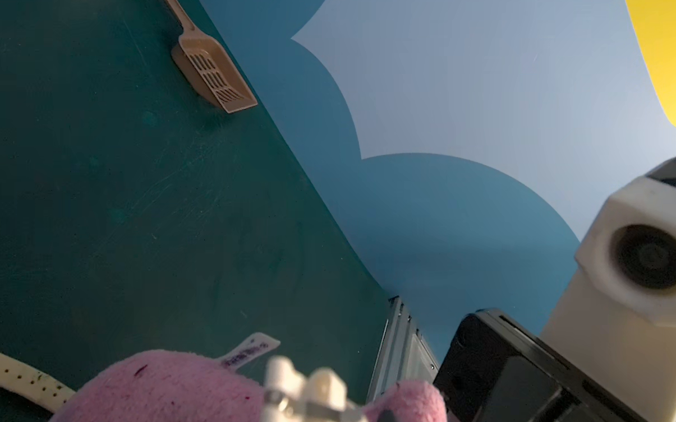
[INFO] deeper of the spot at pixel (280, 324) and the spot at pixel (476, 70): the spot at pixel (476, 70)
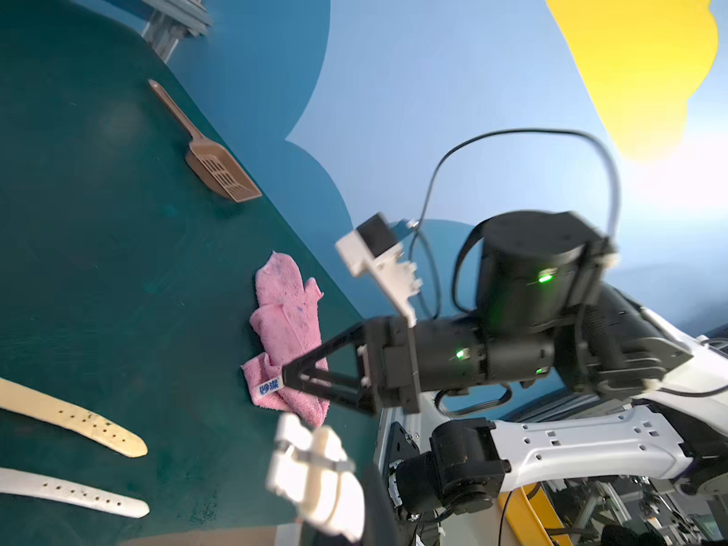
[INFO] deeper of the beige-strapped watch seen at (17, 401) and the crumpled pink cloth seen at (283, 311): the crumpled pink cloth
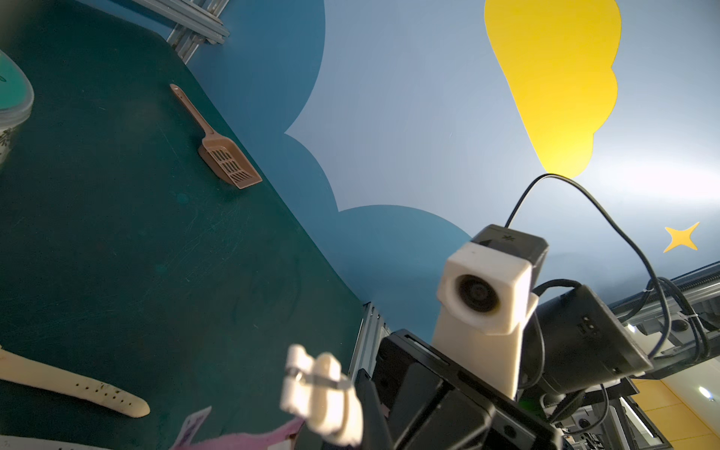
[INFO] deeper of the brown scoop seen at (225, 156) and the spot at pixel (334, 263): the spot at pixel (334, 263)
